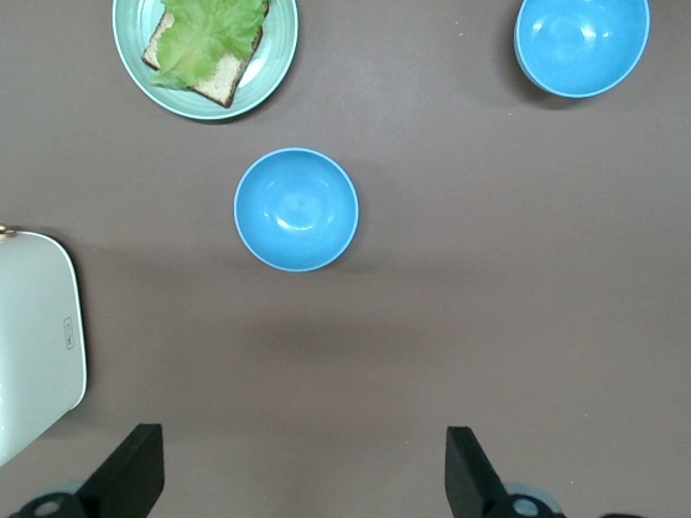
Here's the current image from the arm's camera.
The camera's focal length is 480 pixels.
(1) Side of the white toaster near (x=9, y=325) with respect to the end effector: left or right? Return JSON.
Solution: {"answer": "left"}
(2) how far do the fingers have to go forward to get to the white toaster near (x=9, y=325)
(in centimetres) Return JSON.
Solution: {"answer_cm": 29.7}
